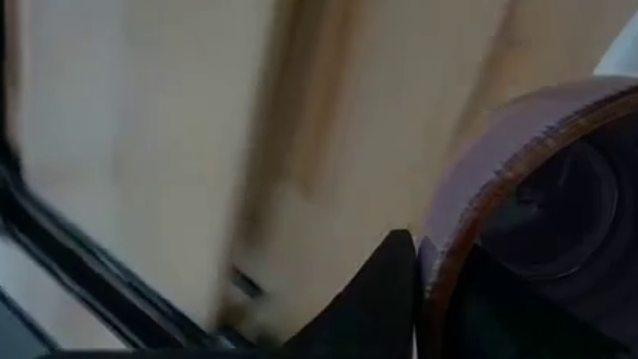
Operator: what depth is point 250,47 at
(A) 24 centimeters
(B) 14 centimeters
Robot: A
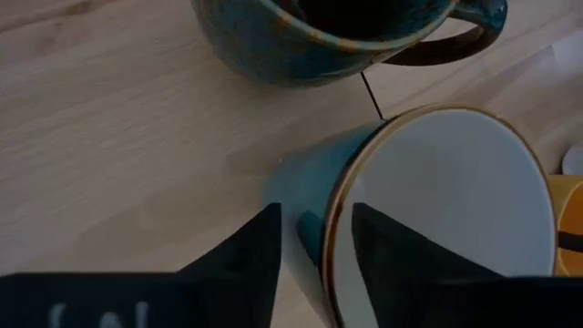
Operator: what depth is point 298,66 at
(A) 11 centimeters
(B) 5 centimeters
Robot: A
